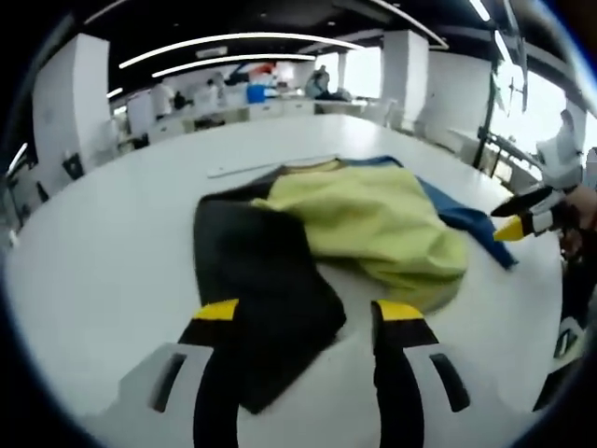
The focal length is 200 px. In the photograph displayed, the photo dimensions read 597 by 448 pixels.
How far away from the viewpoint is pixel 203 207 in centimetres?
22.4

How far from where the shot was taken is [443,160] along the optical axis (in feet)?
1.602

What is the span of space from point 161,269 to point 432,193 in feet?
1.362

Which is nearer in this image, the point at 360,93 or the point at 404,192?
the point at 404,192

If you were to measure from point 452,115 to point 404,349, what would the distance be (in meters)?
4.885

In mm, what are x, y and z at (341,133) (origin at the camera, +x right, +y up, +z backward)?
(125, 298, -628)

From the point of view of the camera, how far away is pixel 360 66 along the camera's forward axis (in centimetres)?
408.1

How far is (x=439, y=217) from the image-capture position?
0.242 metres

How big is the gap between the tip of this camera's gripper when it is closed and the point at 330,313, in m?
0.025

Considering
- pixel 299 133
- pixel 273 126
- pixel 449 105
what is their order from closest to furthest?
pixel 299 133, pixel 273 126, pixel 449 105

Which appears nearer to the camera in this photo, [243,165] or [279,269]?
[279,269]

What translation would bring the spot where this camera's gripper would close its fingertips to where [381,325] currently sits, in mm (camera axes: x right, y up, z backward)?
(40, -2, 41)

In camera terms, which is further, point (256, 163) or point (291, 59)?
point (291, 59)

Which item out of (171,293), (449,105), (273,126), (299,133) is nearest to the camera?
(171,293)

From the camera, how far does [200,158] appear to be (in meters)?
0.435

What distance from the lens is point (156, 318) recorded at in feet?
0.397

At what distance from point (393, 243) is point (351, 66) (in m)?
6.188

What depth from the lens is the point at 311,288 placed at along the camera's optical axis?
0.145 meters

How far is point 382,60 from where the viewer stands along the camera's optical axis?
10.801ft

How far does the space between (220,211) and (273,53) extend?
264.87 inches

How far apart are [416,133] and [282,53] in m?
4.823

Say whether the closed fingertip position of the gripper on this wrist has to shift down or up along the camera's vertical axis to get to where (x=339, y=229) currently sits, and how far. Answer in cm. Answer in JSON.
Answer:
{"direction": "up", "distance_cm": 4.3}

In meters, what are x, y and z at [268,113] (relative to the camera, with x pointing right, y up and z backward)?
(-0.425, 1.213, -2.005)

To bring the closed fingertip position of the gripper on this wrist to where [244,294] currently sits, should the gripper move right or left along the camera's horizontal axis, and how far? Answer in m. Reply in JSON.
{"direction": "left", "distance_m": 0.044}

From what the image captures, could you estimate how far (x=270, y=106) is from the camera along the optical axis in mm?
1979

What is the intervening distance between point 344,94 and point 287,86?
3158 mm

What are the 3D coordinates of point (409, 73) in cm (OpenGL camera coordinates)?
(215.2, 304.5, -285.2)
